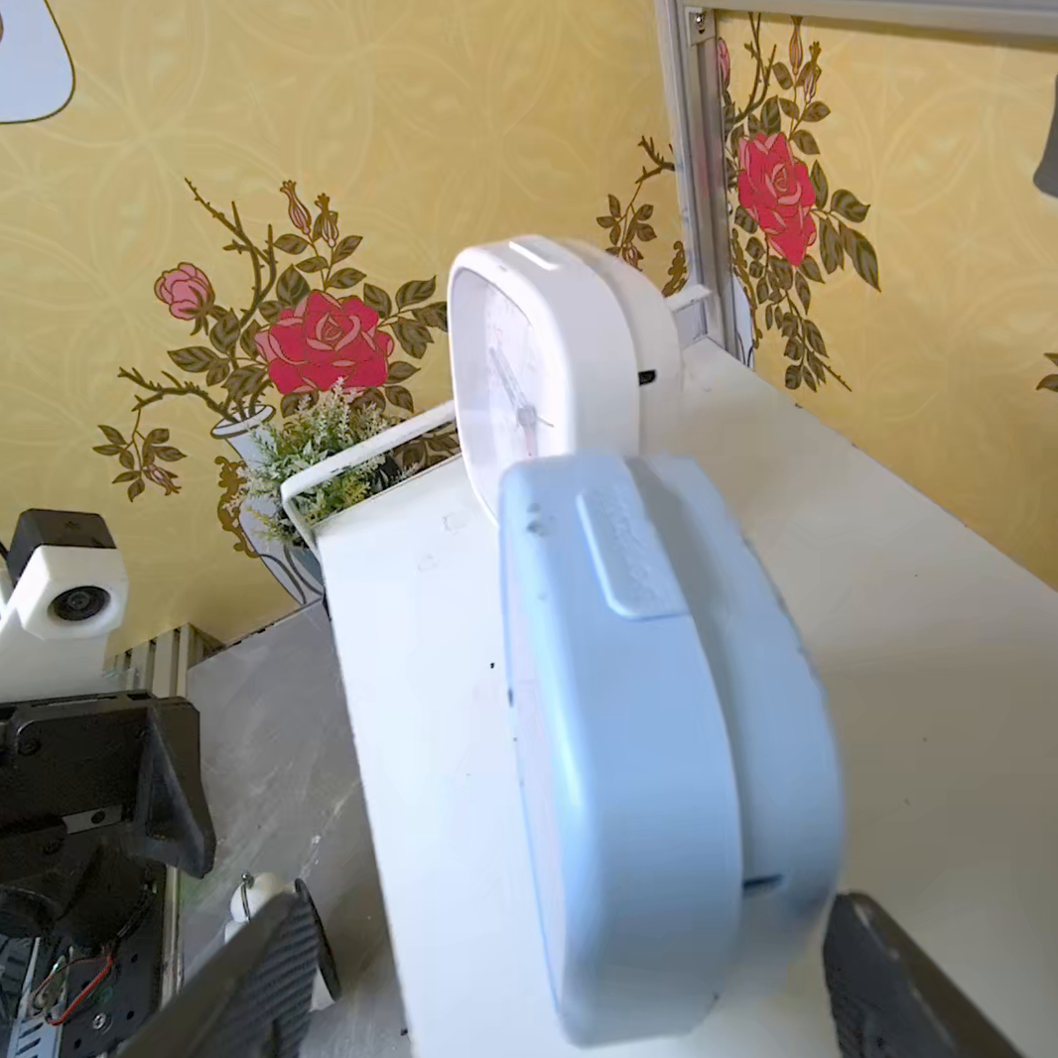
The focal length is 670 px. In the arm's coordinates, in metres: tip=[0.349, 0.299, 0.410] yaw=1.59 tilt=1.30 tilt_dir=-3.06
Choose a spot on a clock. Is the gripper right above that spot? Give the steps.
Clock: pixel (564, 337)
Spot straight below the gripper: (559, 928)
Gap right in the image ≈ 0.005 m
Gap up in the image ≈ 0.125 m
Image right, in the arm's axes = (cos(yaw), sin(yaw)) = (cos(1.59), sin(1.59)) = (-0.019, 1.000)
Image up, in the arm's axes = (-sin(yaw), cos(yaw)) = (-1.000, -0.019)
Move = gap right × image right + gap up × image up = 0.005 × (-0.019, 1.000) + 0.125 × (-1.000, -0.019) = (-0.125, 0.003) m
Goal = tip + move = (0.349, 0.299) + (-0.125, 0.003) = (0.224, 0.302) m
Length of the move = √((-0.125)² + 0.003²) = 0.125 m
Lined up (within 0.02 m)? 0.125 ≥ 0.02, so no
